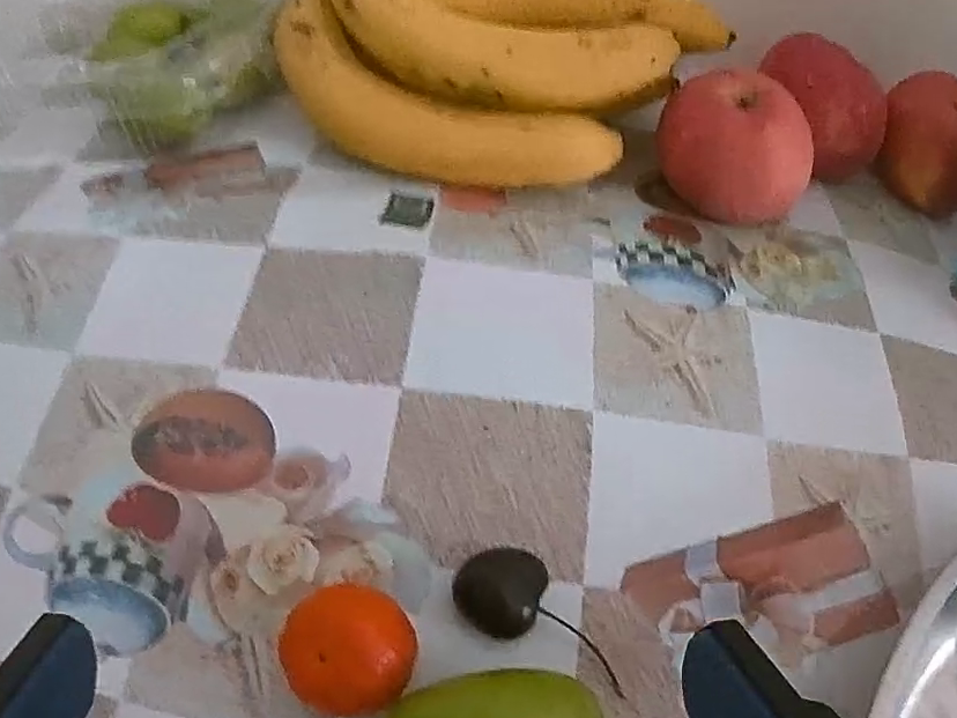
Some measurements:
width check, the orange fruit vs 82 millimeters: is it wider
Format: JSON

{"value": false}

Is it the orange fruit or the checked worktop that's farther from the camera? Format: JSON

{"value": "checked worktop"}

